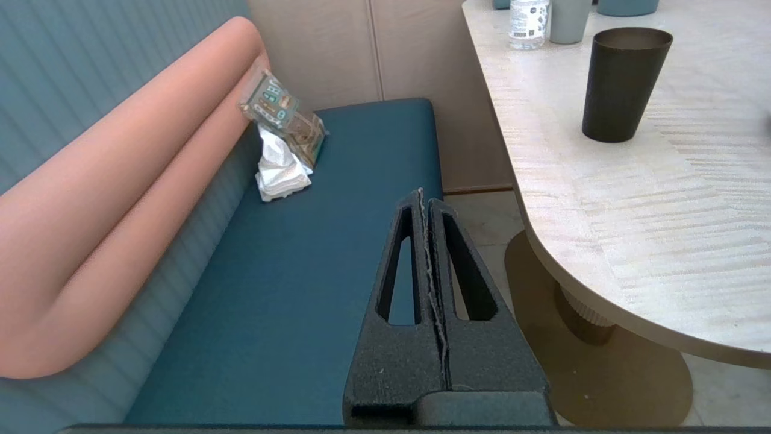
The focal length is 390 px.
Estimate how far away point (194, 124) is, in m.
0.783
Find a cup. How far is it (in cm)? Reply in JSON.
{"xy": [623, 82], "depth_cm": 43.7}
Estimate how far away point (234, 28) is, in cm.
102.0
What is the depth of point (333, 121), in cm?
129.8
